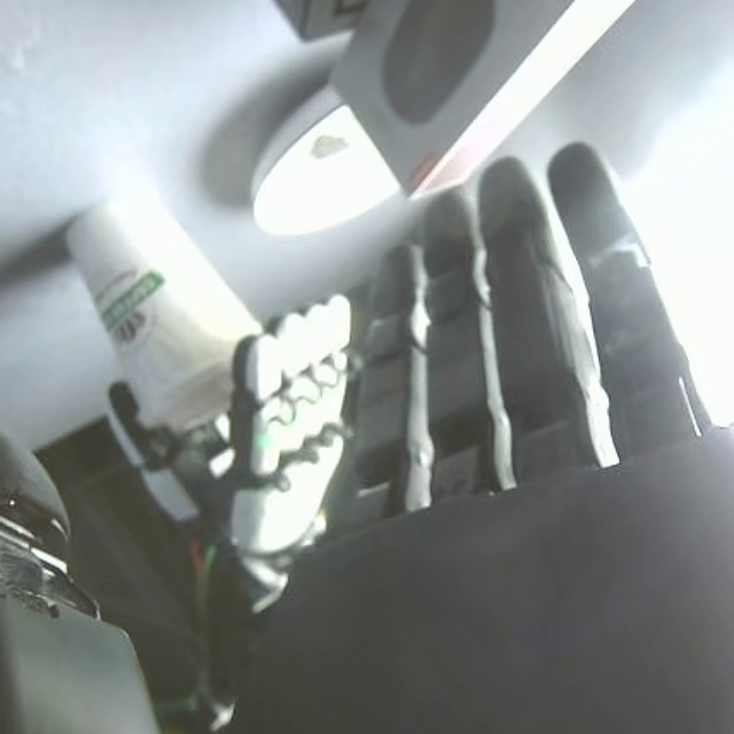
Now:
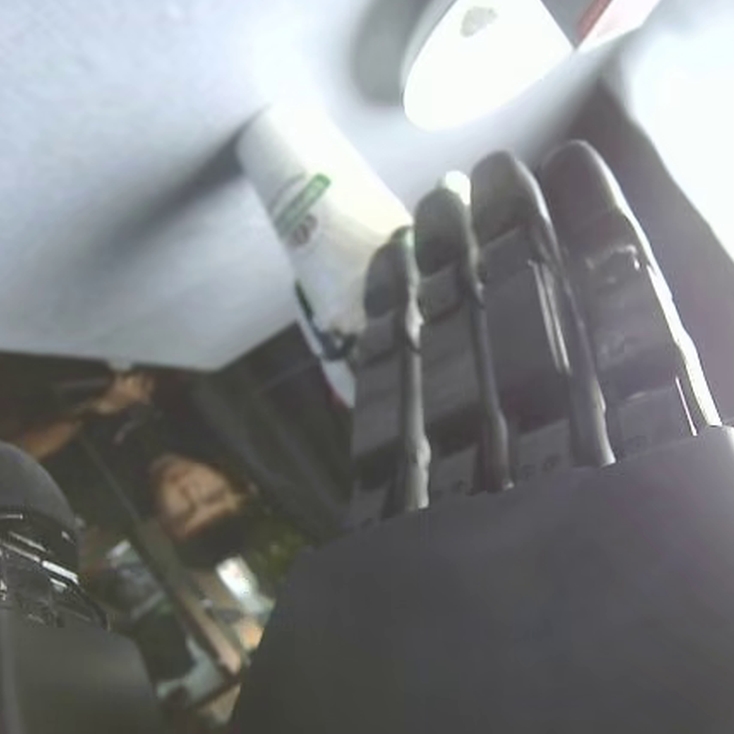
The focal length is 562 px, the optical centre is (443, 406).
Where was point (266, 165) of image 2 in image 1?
[98, 256]
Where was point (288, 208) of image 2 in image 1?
[116, 303]
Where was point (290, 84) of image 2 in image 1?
[133, 182]
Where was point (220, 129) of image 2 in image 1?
[50, 216]
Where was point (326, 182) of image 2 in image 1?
[159, 281]
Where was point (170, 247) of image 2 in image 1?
out of view
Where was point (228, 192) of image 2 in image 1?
[55, 277]
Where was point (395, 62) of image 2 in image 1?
[246, 172]
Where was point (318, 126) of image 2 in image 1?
[160, 223]
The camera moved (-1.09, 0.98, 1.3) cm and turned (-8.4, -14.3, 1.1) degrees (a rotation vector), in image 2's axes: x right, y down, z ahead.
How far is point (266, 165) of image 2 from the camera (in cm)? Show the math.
Same point in image 1: (98, 256)
Lens distortion: small
With the camera's turn undone = (98, 256) rotated by (8.4, 14.3, -1.1) degrees = (254, 191)
Parallax in y = 191 − 165 = 26 px
Pixels from centre = 191 − 406 = -215 px
Depth = (focal length × move down − pixels from centre × move ahead) ÷ parallax = (562 × 0.98 − (-215) × 1.3) ÷ 26 = (550.76 − (-279.5)) ÷ 26 = 830.26 ÷ 26 = 31.9 cm
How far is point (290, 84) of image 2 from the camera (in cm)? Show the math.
Same point in image 1: (133, 182)
Lens distortion: small
With the camera's turn undone = (133, 182) rotated by (8.4, 14.3, -1.1) degrees = (278, 113)
Parallax in y = 113 − 84 = 29 px
Pixels from centre = 113 − 406 = -293 px
Depth = (focal length × move down − pixels from centre × move ahead) ÷ parallax = (562 × 0.98 − (-293) × 1.3) ÷ 29 = (550.76 − (-380.9)) ÷ 29 = 931.66 ÷ 29 = 32.1 cm
